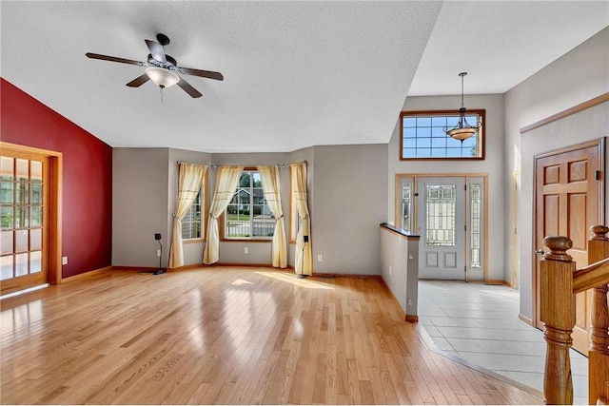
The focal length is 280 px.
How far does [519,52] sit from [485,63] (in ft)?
1.33

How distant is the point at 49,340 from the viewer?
8.62 feet

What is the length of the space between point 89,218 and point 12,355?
10.4 feet

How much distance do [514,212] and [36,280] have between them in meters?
7.95

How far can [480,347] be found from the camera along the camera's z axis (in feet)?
9.25

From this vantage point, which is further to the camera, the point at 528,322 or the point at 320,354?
the point at 528,322

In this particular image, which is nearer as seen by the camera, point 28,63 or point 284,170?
point 28,63

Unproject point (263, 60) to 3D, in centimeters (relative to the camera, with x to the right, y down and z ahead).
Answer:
(-48, -165, 322)

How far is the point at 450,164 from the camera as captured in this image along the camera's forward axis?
5383 millimetres

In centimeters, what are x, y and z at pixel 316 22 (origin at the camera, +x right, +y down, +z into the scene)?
(12, -175, 270)

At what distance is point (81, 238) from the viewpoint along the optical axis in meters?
4.89

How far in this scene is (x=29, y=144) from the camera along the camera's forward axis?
4.03 metres

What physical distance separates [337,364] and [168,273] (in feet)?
13.3

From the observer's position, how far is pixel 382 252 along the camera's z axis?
489 centimetres

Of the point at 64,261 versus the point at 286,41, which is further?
the point at 64,261

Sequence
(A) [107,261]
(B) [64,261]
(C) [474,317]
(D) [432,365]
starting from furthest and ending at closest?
(A) [107,261] → (B) [64,261] → (C) [474,317] → (D) [432,365]

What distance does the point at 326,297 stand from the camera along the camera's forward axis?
398cm

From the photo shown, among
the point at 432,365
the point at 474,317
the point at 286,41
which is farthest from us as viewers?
the point at 474,317

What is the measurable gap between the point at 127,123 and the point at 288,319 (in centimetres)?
412

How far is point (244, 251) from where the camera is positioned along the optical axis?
19.2ft

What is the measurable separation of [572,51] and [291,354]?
4.98 m

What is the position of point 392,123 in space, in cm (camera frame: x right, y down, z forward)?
(138, -125, 437)

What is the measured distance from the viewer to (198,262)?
5766 mm
